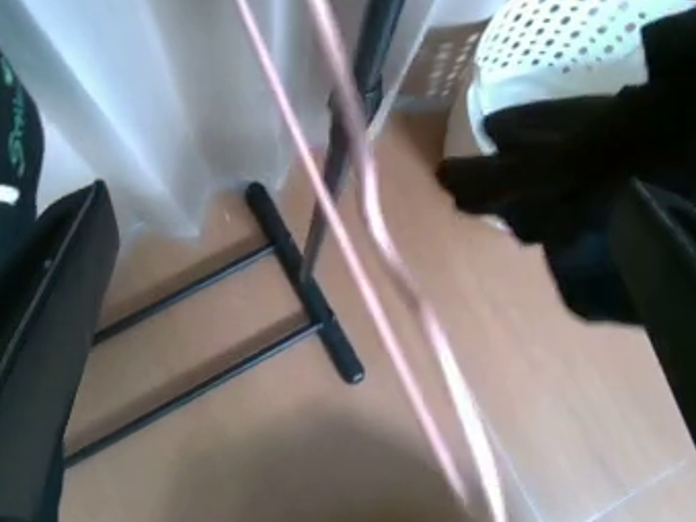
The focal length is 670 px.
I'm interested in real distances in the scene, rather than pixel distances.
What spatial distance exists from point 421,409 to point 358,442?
0.416 feet

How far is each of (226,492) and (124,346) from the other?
313mm

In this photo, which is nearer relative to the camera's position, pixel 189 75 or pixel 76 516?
pixel 189 75

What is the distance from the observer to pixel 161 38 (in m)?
0.74

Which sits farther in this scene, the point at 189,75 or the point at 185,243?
the point at 185,243

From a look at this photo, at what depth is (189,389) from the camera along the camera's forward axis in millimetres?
1183

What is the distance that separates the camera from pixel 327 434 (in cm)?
119.7

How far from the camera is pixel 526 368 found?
4.129 ft

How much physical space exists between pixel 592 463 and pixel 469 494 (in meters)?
0.23

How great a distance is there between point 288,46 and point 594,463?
0.92 meters

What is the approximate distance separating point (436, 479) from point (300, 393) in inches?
11.08

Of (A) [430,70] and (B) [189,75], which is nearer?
(B) [189,75]

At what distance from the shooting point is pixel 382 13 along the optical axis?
1.168ft

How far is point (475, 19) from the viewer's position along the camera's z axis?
40.72 inches

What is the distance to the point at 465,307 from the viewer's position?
4.172ft

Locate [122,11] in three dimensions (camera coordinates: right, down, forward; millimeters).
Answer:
(-211, -233, 606)

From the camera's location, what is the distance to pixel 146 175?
845 mm

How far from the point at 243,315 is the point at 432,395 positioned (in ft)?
1.22

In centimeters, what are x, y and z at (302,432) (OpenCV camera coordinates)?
(-8.1, 30.2, 119.2)

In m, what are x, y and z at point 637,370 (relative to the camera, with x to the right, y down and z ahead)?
(0.539, 0.204, 1.280)

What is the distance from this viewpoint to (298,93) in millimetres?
985
